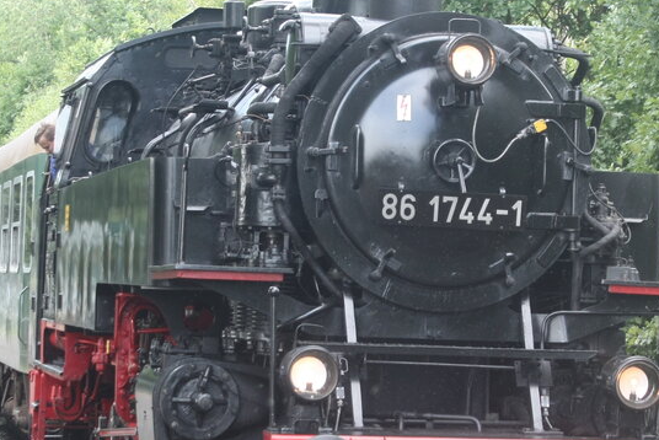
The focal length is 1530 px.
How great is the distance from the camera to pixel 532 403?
282 inches

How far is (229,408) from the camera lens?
24.3 ft

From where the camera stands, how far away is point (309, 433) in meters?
6.73

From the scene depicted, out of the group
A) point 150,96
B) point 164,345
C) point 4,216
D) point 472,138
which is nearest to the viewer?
point 472,138

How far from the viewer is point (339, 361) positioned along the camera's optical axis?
6875 mm

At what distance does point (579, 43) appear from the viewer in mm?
13811

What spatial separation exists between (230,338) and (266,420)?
1.65ft

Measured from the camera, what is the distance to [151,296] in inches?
328

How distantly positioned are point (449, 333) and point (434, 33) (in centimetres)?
145

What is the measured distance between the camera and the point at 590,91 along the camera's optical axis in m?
11.3

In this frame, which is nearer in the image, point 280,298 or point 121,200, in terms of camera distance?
point 280,298

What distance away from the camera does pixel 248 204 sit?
7.32m

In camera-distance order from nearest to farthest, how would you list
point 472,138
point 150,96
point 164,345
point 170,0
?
point 472,138 < point 164,345 < point 150,96 < point 170,0

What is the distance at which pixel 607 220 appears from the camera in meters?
7.64

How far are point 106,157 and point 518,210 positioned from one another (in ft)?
13.8

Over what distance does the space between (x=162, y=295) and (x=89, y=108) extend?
2.67 metres

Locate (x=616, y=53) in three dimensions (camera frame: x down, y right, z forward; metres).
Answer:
(-1.16, 1.99, 10.56)

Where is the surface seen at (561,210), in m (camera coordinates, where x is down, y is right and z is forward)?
(-0.05, 1.13, 7.43)

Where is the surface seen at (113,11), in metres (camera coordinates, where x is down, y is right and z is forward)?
(-5.85, -6.05, 43.22)

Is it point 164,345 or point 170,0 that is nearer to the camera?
point 164,345

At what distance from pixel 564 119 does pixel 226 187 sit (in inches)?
66.4

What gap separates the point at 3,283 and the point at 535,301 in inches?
322
